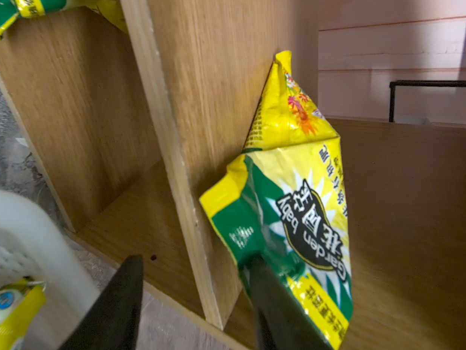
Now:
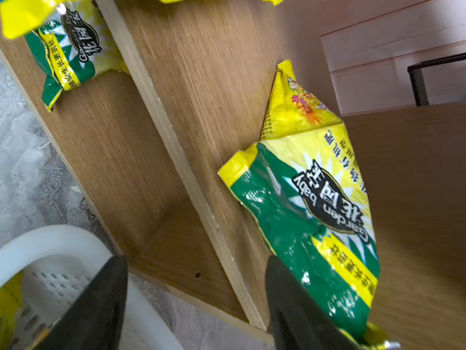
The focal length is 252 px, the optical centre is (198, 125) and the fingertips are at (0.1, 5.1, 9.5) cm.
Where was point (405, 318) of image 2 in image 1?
[366, 335]
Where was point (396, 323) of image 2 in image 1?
[357, 339]
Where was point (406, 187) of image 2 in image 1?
[375, 201]
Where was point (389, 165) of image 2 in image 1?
[361, 175]
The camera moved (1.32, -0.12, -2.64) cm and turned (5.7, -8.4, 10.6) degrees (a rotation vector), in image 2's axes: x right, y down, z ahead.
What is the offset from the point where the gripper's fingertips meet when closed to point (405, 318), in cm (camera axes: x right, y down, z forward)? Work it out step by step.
Match in image 1: (366, 335)
Lens distortion: small
Without the rotation = (366, 335) rotated by (-5.7, 8.4, -10.6) degrees = (497, 368)
Disparity in x = 497 − 405 = 92 px
Pixels from centre = 497 − 198 = 299 px
Depth = (focal length × move right − pixels from centre × move ahead) ÷ disparity = (252 × 1.32 − 299 × (-2.64)) ÷ 92 = (332.64 − (-789.36)) ÷ 92 = 1122 ÷ 92 = 12.2 cm
Right of the camera ≈ 10.1 cm
Down from the camera ≈ 8.7 cm
Offset = (right, down, depth) − fingertips = (10.1, 8.7, 12.2) − (0.1, 5.1, 9.5) = (10.0, 3.6, 2.7) cm
Between the fingers? no
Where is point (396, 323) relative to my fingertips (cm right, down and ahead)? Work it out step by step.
Match in image 1: (357, 339)
Lens distortion: small
Without the rotation = (357, 339) rotated by (-5.7, 8.4, -10.6) degrees = (485, 374)
Disparity in x = 485 − 396 = 89 px
Pixels from centre = 485 − 198 = 287 px
Depth = (focal length × move right − pixels from centre × move ahead) ÷ disparity = (252 × 1.32 − 287 × (-2.64)) ÷ 89 = (332.64 − (-757.68)) ÷ 89 = 1090.32 ÷ 89 = 12.3 cm
Right of the camera ≈ 9.8 cm
Down from the camera ≈ 9.1 cm
Offset = (right, down, depth) − fingertips = (9.8, 9.1, 12.3) − (0.1, 5.1, 9.5) = (9.7, 4.0, 2.8) cm
Between the fingers? no
